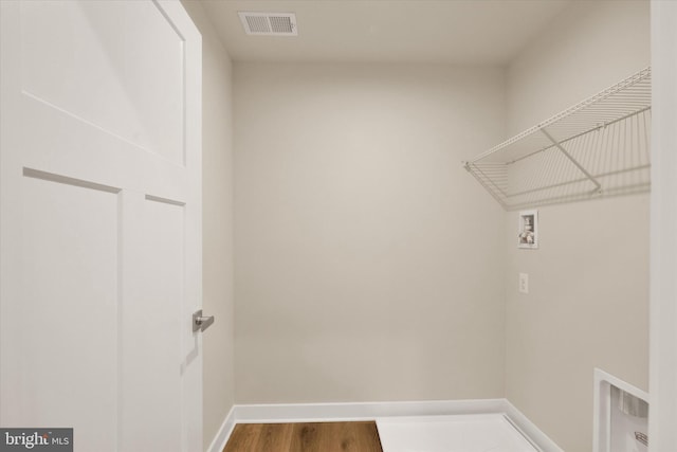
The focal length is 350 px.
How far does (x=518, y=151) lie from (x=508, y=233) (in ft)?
1.83

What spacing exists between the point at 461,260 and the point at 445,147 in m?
0.78

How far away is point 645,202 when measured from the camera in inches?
51.9

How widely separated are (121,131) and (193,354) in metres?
0.72

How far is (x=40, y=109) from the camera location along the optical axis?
1.78ft

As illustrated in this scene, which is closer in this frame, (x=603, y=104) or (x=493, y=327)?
(x=603, y=104)

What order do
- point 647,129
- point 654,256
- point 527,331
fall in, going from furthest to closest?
1. point 527,331
2. point 647,129
3. point 654,256

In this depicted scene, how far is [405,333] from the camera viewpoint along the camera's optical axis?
7.64 ft

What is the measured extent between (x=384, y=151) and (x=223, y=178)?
41.6 inches

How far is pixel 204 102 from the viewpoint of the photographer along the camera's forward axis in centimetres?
177

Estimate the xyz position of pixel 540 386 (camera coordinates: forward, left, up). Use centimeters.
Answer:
(198, -116, -92)

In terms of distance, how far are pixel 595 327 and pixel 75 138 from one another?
6.57 ft

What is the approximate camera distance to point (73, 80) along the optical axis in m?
0.63

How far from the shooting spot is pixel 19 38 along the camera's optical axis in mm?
506

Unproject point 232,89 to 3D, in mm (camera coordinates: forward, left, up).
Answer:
(2283, 703, 903)

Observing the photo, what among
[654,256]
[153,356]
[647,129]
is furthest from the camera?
[647,129]

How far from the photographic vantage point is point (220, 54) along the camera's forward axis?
204cm

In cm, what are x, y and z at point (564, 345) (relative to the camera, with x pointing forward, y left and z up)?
(178, -117, -62)

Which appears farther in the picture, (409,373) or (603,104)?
(409,373)

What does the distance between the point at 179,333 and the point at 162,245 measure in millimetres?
280

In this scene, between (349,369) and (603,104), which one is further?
(349,369)

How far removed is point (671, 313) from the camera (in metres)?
0.51

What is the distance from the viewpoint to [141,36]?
849mm
